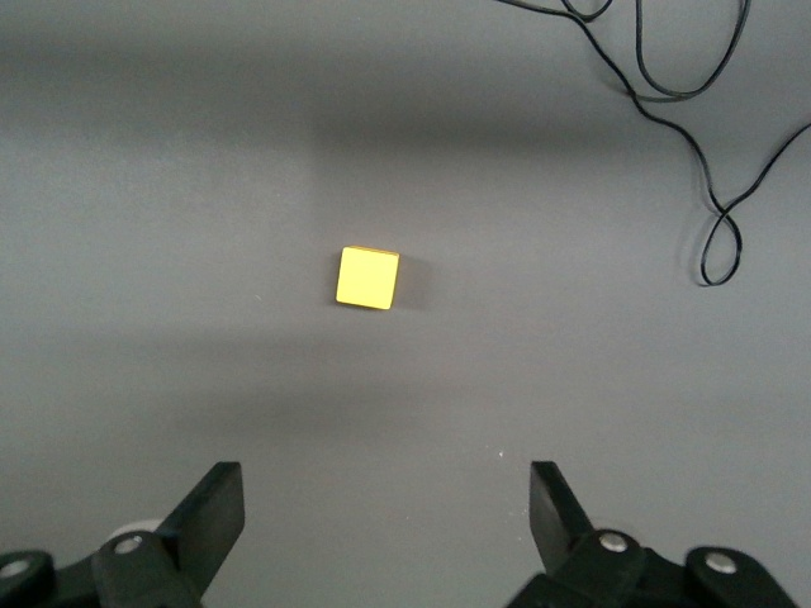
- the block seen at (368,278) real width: 0.049 meters
